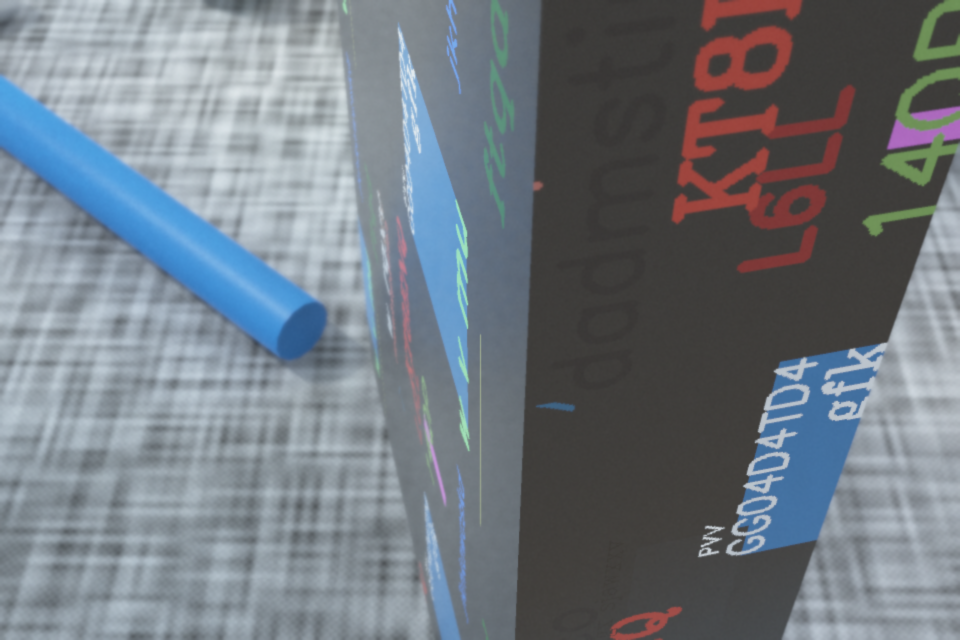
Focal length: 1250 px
Do you think point (486, 129) or point (277, 346) is closer to the camera?
[1] point (277, 346)
[2] point (486, 129)
[2] point (486, 129)
Depth of point (590, 56) from the viewer?
[1] 12.6cm
[2] 6.4cm
[1] 12.6cm
What distance is there between point (278, 289) and point (590, 56)?
[1] 49.8cm
[2] 33.8cm
[2] 33.8cm
Point (548, 250) nearer to the lens than point (349, 350)?
[1] No
[2] Yes
[2] Yes
How do point (278, 289) and point (494, 262) compare, which is closer to the camera?
[1] point (278, 289)
[2] point (494, 262)
[2] point (494, 262)
